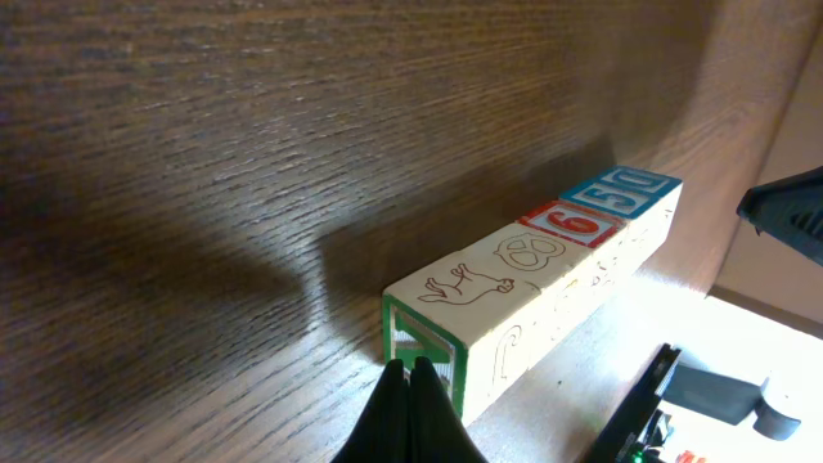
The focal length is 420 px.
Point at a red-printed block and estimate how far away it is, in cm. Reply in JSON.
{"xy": [563, 219], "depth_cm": 15.0}
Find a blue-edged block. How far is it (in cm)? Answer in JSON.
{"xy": [652, 184], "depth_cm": 18.3}
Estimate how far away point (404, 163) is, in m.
0.102
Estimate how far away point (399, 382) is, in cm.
7.9
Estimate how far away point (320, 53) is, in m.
0.078
